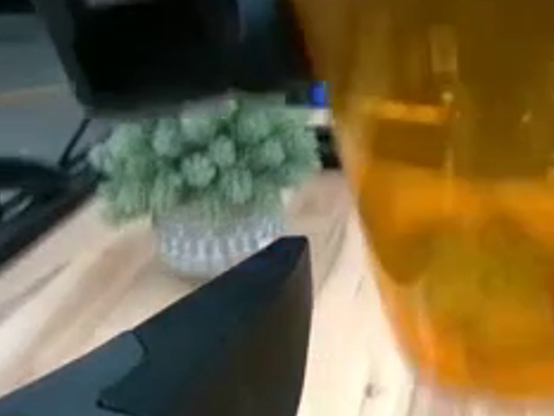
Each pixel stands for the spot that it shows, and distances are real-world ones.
distance from pixel (243, 281) to pixel (414, 410) is roughly 350 mm
From where the picture was taken, pixel (189, 158) is about 517 mm away.
The scene depth at pixel (445, 41) is 63 mm.
In the real scene, pixel (3, 243) and pixel (445, 41) are separated by 621 mm, point to point.
Between pixel (17, 39) and pixel (3, 243), the one that comes first in depth is pixel (3, 243).
Along the camera's viewing axis, pixel (243, 281) is 92 mm out.
The estimated depth of pixel (8, 74) from the camera is 4720 mm.
Looking through the camera, pixel (414, 410) is about 418 mm away.
